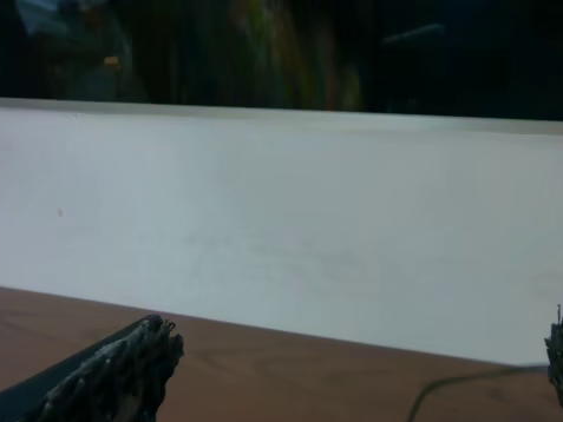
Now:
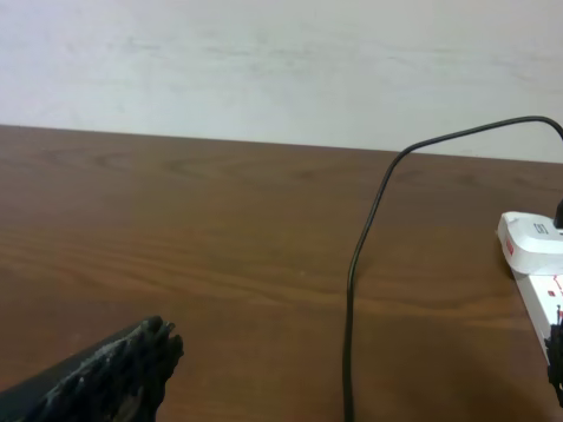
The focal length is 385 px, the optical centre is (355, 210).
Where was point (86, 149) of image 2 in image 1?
hidden
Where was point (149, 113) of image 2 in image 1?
[194, 296]
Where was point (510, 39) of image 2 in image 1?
[528, 257]
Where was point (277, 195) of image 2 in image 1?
[305, 401]
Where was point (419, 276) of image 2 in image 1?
out of view
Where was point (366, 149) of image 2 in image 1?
[393, 346]
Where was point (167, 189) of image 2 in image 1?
[199, 384]
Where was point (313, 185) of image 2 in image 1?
[340, 391]
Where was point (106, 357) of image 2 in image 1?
on the gripper
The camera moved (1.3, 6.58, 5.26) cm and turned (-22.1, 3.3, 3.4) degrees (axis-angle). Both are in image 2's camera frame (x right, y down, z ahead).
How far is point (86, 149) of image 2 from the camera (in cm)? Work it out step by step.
Match in image 1: hidden, so can't triangulate
Depth: about 58.6 cm
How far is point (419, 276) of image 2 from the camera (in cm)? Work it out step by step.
Match in image 1: out of view, so can't triangulate
Depth: about 34.9 cm
